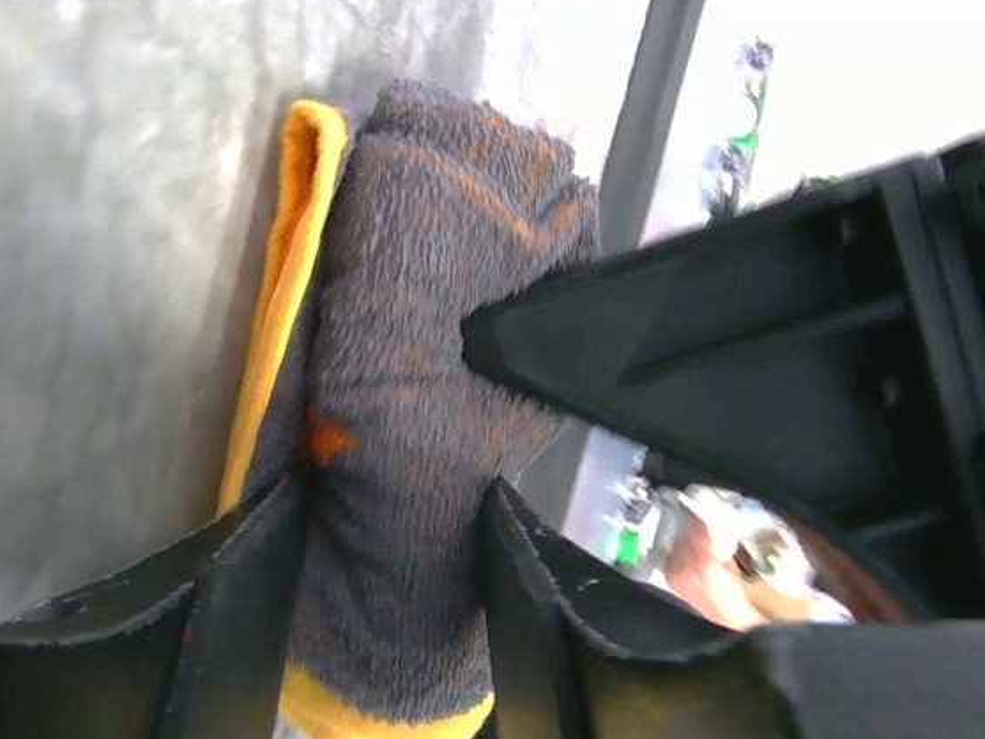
(1) The orange towel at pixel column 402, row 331 — how far ahead of the fingertips along the approach axis (centimeters)? Digits only.
Solution: 0.9
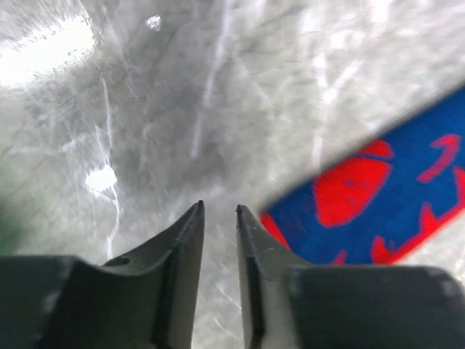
(2) The towel at pixel column 378, row 197 — how far ahead of the fingertips along the approach axis (centimeters)? Digits only.
Solution: 4.1
